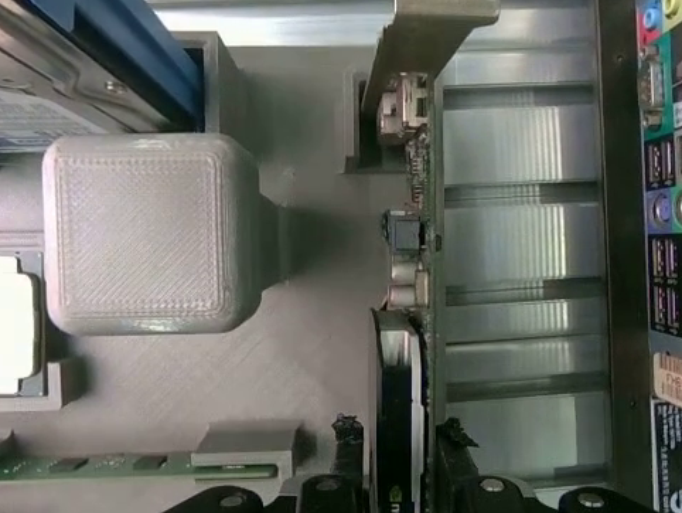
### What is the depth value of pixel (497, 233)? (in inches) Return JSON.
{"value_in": 8.9}

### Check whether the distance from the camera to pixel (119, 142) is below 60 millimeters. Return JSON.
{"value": false}

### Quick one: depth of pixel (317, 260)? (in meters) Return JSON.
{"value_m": 0.220}

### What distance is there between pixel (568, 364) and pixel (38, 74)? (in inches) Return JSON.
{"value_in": 8.2}

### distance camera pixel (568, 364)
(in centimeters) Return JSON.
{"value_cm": 22.5}

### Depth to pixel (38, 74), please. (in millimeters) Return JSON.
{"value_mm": 129}

